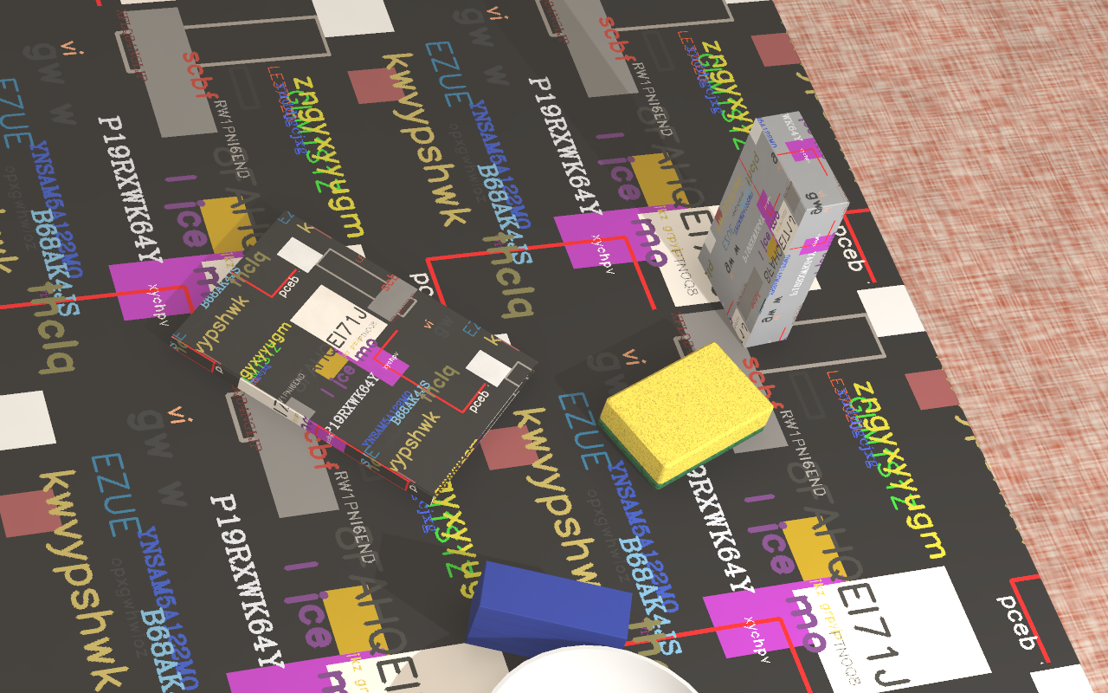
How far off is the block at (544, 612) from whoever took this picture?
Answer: Relative to the camera, the block at (544, 612) sits at a depth of 2.08 m.
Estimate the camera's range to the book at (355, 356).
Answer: The book at (355, 356) lies at roughly 2.22 m from the camera.
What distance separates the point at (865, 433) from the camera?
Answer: The point at (865, 433) lies at roughly 2.30 m from the camera.
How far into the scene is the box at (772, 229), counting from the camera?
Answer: The camera sees the box at (772, 229) at a depth of 2.25 m.
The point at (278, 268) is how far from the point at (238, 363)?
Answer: The Euclidean distance from the point at (238, 363) to the point at (278, 268) measures 0.10 m.
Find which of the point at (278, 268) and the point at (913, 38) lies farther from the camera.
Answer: Checking the point at (278, 268) against the point at (913, 38), the farther from the camera turns out to be the point at (913, 38).
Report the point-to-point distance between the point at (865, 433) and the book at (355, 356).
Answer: The Euclidean distance from the point at (865, 433) to the book at (355, 356) measures 0.39 m.
